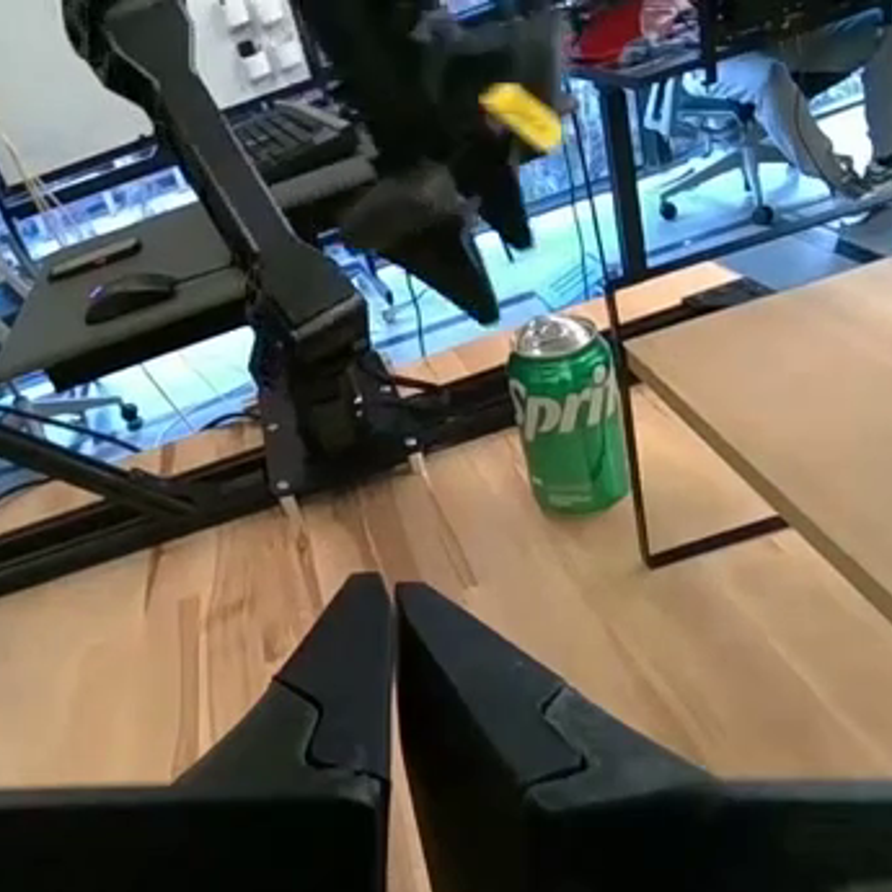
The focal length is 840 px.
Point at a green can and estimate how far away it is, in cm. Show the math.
Position in the image: (562, 383)
Endpoints: (549, 315), (586, 511)
Size in the image = sqrt((586 - 549)^2 + (511 - 315)^2) = 199 px
True size: about 12.9 cm
Depth = focal length * true size / size in the image = 840 * 12.9 / 199 = 54.5 cm
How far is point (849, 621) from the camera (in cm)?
42.4
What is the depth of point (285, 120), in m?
1.27
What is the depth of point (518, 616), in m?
0.50
